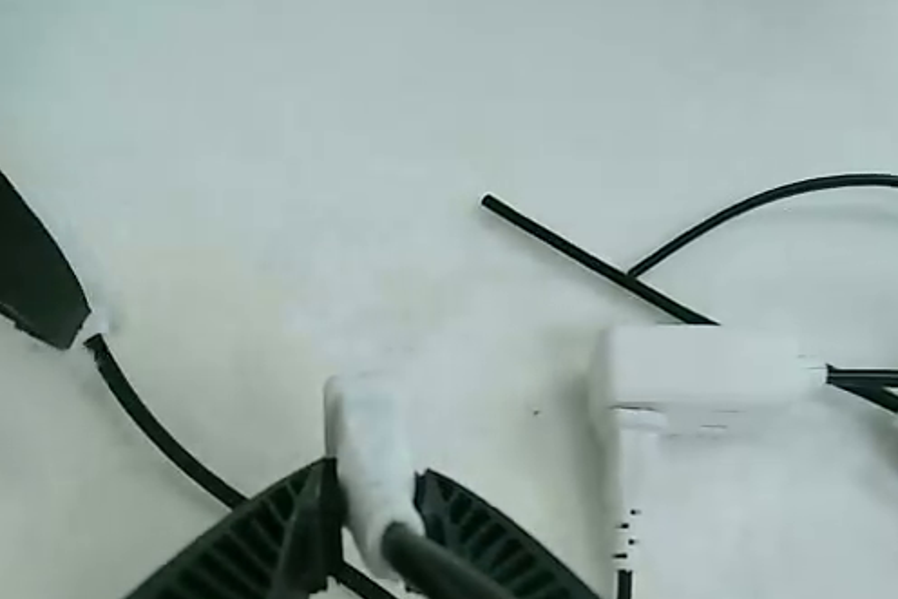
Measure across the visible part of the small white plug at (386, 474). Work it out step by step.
True size: about 1.2 cm
Edge pixels: (341, 484), (415, 468)
Apparent size = sqrt((415 - 341)^2 + (484 - 468)^2) = 76 px
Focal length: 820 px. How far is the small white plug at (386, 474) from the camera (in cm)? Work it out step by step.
Depth = focal length * true size / apparent size = 820 * 1.2 / 76 = 12.9 cm
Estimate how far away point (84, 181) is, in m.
0.29
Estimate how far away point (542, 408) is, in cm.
23.2
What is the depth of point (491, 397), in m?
0.23
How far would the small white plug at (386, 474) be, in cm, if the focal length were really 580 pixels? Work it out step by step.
Depth = focal length * true size / apparent size = 580 * 1.2 / 76 = 9.2 cm
